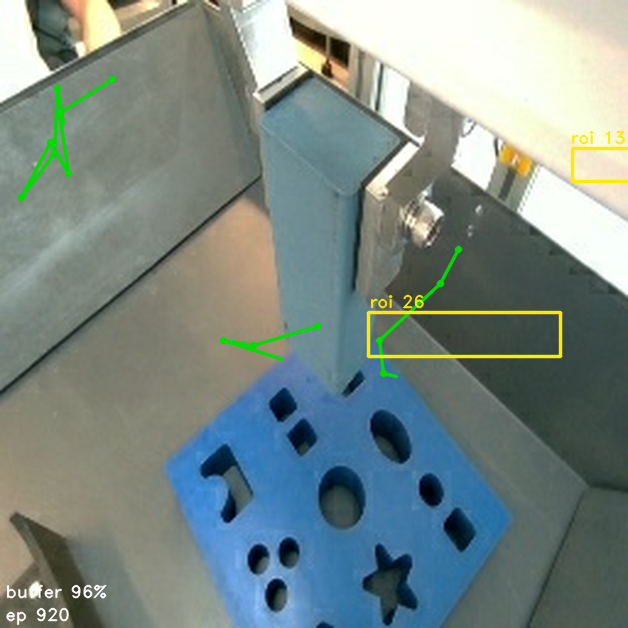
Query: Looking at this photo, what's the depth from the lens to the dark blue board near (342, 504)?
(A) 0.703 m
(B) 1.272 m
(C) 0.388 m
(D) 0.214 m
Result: (C)
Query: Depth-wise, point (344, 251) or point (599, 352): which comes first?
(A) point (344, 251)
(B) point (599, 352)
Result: (A)
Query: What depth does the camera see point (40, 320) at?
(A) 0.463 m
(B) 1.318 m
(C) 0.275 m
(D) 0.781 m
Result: (A)
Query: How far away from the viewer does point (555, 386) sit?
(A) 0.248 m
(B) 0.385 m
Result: (B)
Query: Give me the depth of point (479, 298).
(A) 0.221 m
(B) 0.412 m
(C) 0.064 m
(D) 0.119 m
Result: (B)
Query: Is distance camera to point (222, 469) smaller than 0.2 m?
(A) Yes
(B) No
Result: (B)
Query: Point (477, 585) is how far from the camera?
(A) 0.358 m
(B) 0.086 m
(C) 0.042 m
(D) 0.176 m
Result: (A)
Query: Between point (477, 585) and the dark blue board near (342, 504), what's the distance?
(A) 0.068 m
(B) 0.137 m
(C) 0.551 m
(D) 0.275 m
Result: (B)
